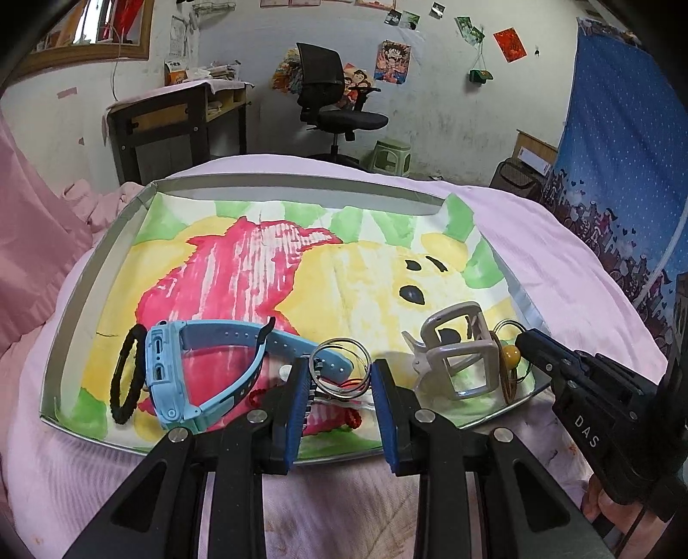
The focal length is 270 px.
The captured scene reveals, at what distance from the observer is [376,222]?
27.6cm

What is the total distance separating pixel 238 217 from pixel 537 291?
345 mm

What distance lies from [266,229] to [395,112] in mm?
2064

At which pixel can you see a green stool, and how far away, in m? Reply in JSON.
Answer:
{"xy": [389, 157], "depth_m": 1.739}

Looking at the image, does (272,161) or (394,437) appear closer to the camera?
(394,437)

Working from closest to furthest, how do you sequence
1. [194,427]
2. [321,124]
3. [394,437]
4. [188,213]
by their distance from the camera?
[394,437]
[194,427]
[188,213]
[321,124]

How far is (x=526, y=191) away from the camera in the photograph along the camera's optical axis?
41.94 inches

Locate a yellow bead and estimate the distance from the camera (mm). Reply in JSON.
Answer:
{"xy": [512, 355], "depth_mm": 159}

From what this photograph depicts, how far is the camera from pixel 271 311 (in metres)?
0.172

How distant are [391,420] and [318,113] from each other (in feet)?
5.435

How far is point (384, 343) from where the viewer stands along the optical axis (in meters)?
0.172

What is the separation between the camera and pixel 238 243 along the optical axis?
0.210m

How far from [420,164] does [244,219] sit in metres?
2.237

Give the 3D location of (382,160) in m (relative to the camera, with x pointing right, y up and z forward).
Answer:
(0.318, 1.046, 1.775)

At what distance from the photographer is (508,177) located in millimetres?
1148

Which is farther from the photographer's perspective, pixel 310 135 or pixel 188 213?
pixel 310 135

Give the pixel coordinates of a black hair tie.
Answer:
[125,374]

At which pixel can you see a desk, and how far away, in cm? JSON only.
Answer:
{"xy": [181, 116], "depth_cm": 59.1}

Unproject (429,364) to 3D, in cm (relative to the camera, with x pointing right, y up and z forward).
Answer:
(4.6, -3.3, 12.8)

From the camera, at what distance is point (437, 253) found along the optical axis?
0.859 ft

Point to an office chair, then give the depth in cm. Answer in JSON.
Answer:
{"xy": [351, 119], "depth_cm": 127.3}

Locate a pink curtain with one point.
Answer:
(30, 241)

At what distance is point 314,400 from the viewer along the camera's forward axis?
0.132 m
